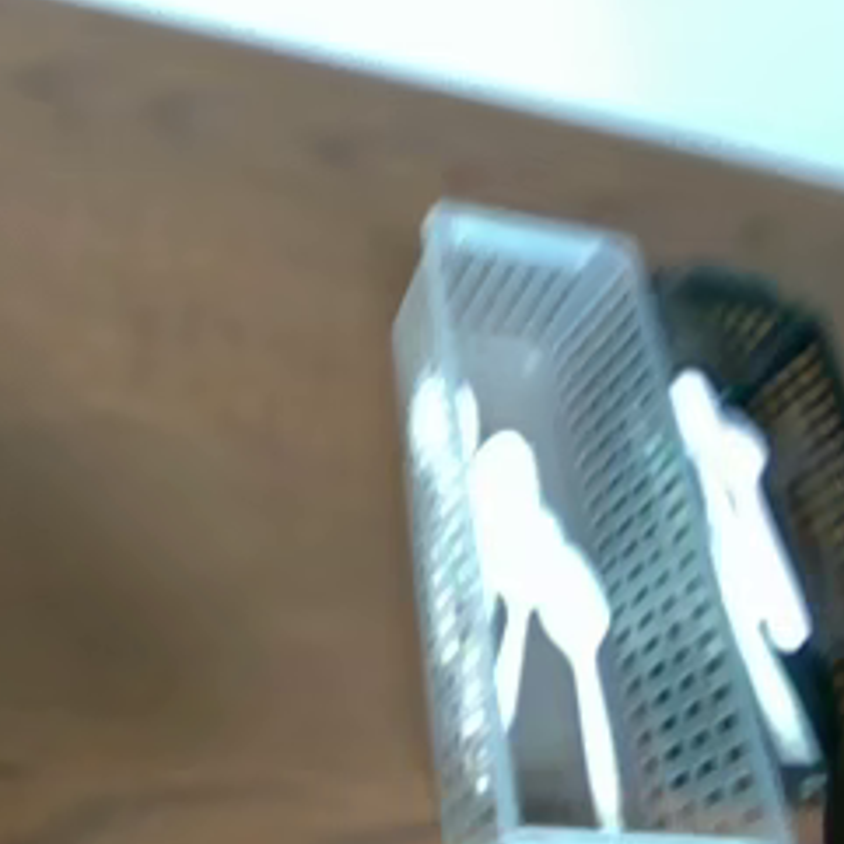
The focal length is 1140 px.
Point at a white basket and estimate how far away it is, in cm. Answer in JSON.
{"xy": [527, 320], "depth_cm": 68.1}
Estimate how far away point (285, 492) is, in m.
0.60
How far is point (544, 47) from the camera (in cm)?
80.7
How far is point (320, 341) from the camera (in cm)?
66.3
